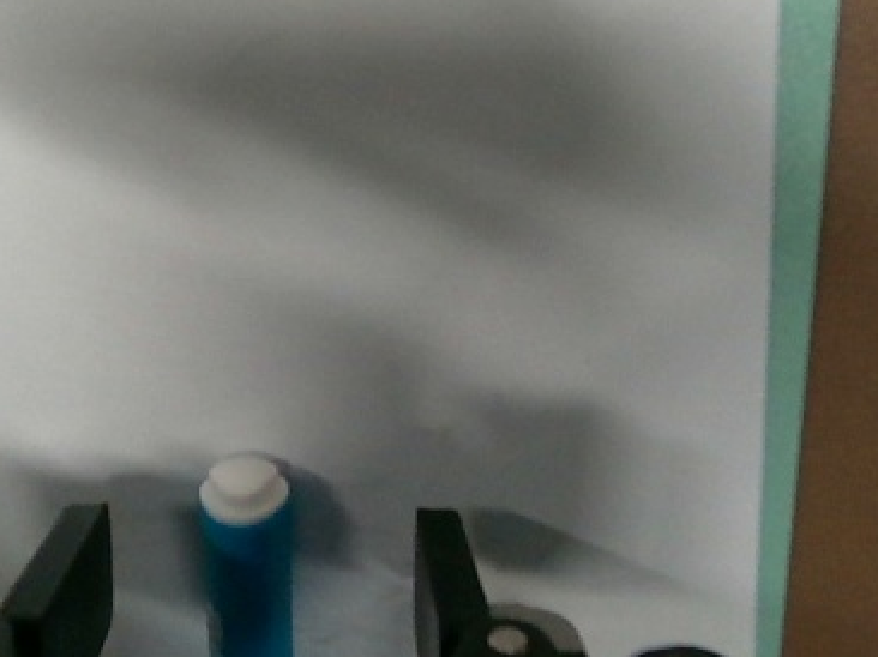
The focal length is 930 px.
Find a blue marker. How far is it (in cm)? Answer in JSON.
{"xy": [245, 495], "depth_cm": 15.6}
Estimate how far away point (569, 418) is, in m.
0.157
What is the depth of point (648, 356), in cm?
15.3
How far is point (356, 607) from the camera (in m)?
0.172
